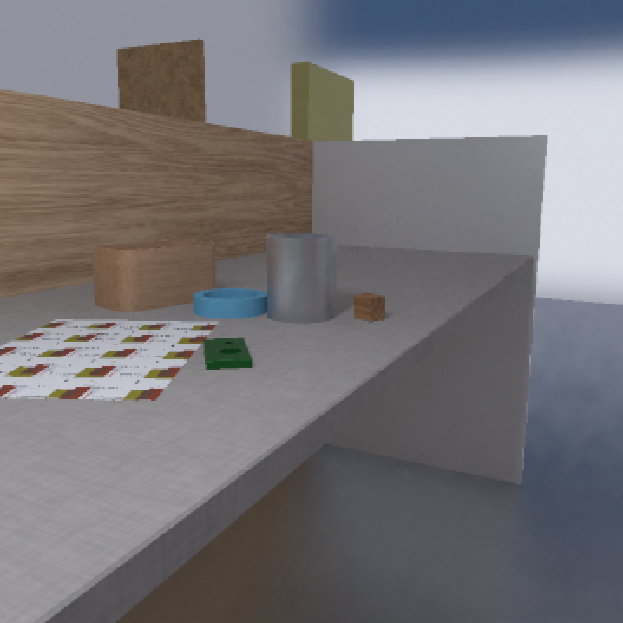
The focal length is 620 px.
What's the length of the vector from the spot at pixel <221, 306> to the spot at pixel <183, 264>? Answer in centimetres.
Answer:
12.8 centimetres.
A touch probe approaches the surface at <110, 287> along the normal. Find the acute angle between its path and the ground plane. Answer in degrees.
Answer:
0 degrees.
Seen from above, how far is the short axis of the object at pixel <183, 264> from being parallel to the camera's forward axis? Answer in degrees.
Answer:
49 degrees.
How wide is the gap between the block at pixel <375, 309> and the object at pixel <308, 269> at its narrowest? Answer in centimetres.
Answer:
2.5 centimetres.
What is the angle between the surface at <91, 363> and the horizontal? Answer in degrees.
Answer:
0 degrees.
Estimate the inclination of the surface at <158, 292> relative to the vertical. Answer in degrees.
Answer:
0 degrees.
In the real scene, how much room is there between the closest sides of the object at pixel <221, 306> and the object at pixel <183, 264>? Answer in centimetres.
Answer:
3.7 centimetres.
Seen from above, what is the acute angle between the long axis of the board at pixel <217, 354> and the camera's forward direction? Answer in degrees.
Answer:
11 degrees.
